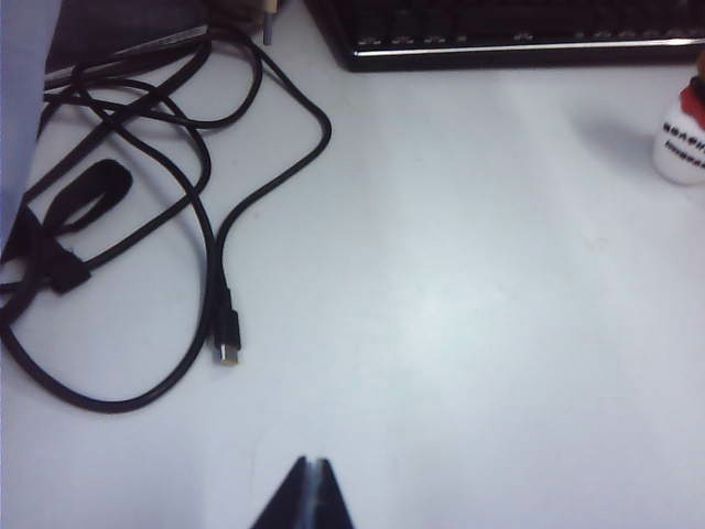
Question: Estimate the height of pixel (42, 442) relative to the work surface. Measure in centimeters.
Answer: 0.0

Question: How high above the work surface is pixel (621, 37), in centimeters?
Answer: 2.4

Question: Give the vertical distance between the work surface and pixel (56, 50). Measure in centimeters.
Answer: 2.1

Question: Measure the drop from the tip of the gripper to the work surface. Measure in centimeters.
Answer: 8.5

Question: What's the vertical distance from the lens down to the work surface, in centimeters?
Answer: 18.3

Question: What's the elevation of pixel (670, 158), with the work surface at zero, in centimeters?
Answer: 2.0

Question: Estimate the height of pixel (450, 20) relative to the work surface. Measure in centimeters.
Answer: 3.1

